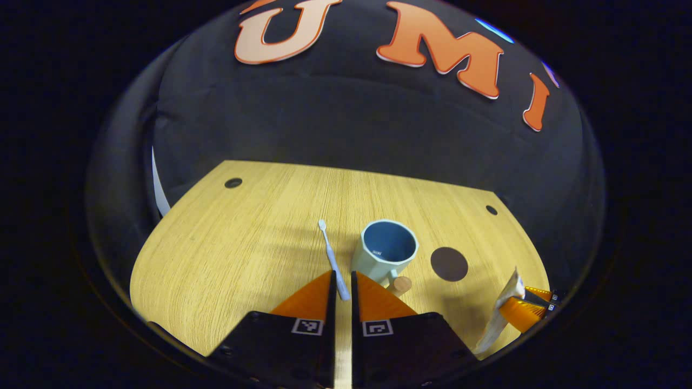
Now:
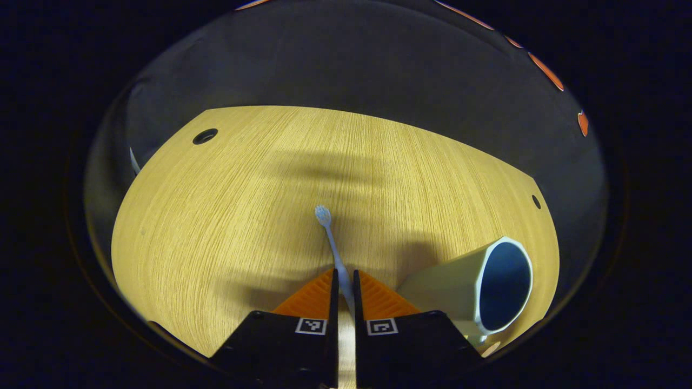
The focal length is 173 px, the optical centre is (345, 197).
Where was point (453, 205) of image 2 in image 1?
[395, 220]
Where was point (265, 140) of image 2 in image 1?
[277, 188]
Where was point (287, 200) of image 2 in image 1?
[293, 220]
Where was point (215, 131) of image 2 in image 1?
[239, 179]
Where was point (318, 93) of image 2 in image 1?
[308, 155]
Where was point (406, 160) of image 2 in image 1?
[363, 197]
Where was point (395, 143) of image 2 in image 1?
[358, 187]
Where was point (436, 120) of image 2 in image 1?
[389, 166]
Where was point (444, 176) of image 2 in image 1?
[390, 204]
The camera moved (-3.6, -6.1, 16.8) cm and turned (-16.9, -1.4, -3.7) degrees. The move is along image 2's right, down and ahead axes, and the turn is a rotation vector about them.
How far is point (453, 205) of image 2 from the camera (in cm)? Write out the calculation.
In image 1: (395, 220)
Lens distortion: too large to triangulate
Estimated depth ≈ 22.4 cm
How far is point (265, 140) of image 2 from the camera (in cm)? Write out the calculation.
In image 1: (277, 188)
Lens distortion: too large to triangulate
Estimated depth ≈ 25.1 cm
